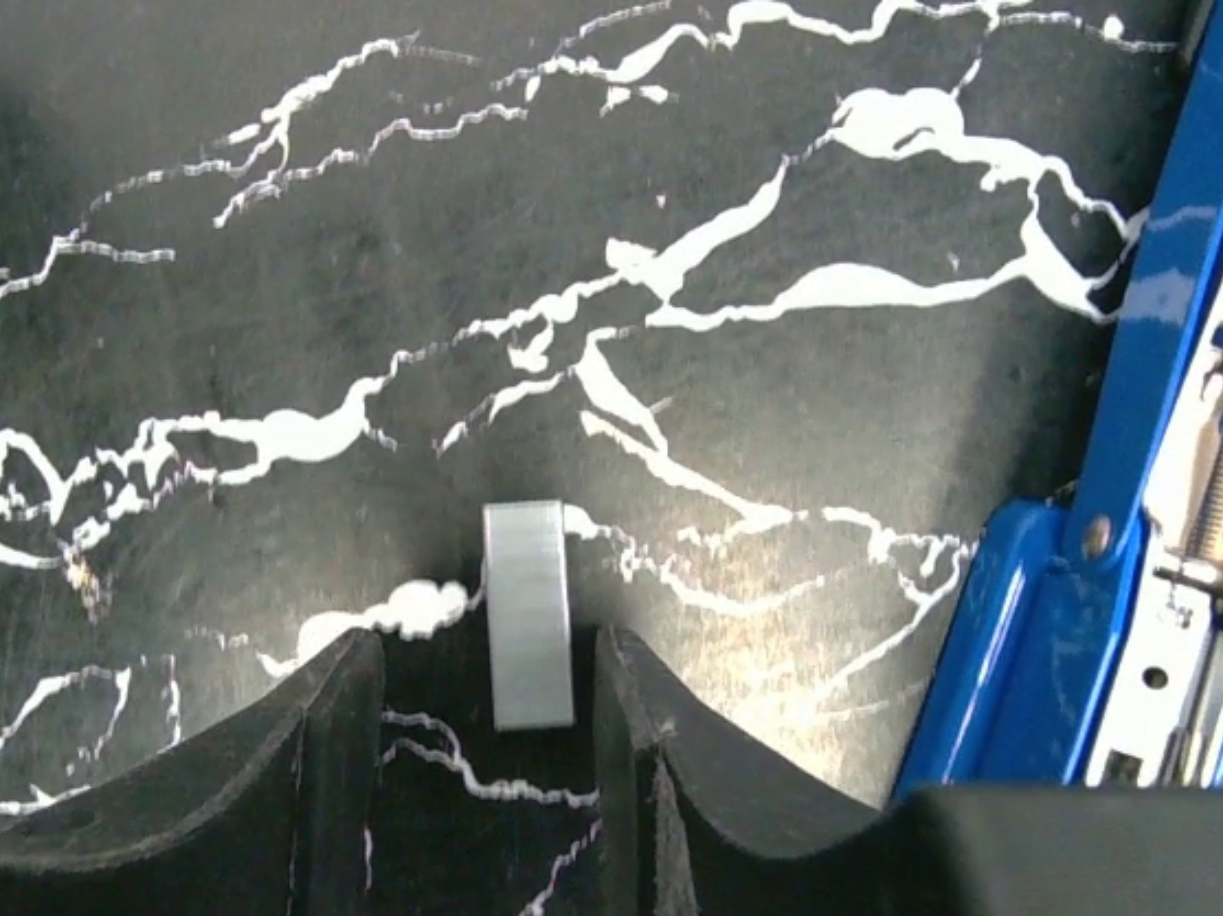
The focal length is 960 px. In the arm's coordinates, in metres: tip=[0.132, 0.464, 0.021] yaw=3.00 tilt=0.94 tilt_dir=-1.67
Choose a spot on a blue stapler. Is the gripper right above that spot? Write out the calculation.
Blue stapler: at (1123, 587)
Spot straight below the gripper: (484, 648)
Error right in the image ≈ 0.086 m
Error up in the image ≈ 0.009 m
Image right, in the arm's axes = (cos(yaw), sin(yaw)) = (cos(3.00), sin(3.00)) = (-0.990, 0.141)
Image up, in the arm's axes = (-sin(yaw), cos(yaw)) = (-0.141, -0.990)
Move = error right * image right + error up * image up = 0.086 * (-0.990, 0.141) + 0.009 * (-0.141, -0.990) = (-0.086, 0.003) m
Target = tip + move = (0.132, 0.464) + (-0.086, 0.003) = (0.046, 0.467) m
Length of the move = sqrt((-0.086)^2 + 0.003^2) = 0.086 m
Lined up (within 0.02 m)? 0.086 >= 0.02, so no
